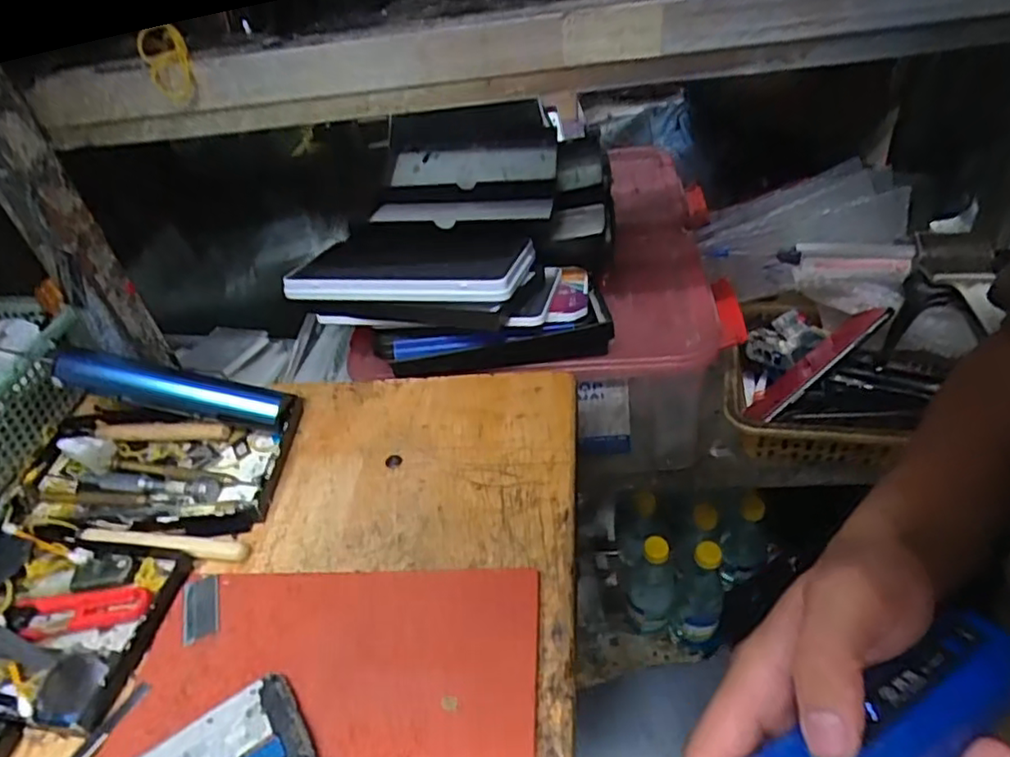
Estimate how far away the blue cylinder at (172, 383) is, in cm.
44.5
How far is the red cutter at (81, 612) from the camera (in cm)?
35.8
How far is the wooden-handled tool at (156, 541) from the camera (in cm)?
38.3
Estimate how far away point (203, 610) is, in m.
0.352
